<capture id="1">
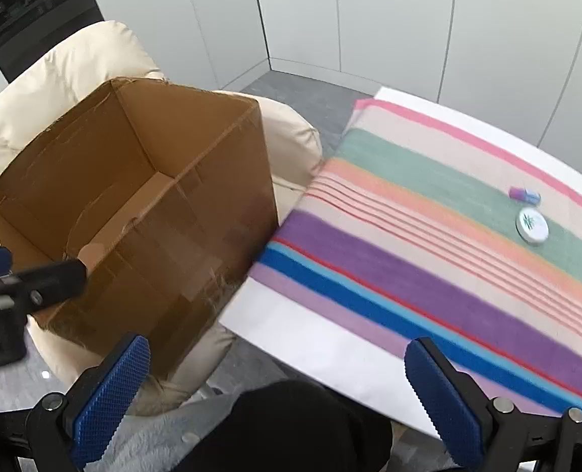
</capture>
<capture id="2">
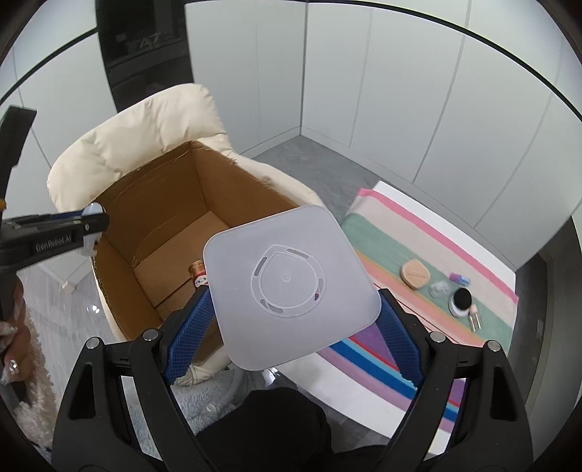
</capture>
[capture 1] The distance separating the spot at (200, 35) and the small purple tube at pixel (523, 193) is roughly 126.9cm.
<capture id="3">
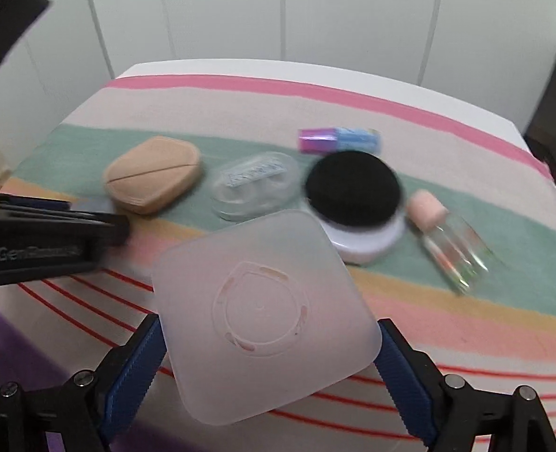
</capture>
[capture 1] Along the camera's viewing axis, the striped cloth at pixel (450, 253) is 36.0cm out.
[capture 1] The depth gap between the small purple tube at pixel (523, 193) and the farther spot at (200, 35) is 68.8cm.
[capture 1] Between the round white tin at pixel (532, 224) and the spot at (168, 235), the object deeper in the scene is the round white tin at pixel (532, 224).
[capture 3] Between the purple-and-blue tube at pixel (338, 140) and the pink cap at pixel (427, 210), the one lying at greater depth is the purple-and-blue tube.
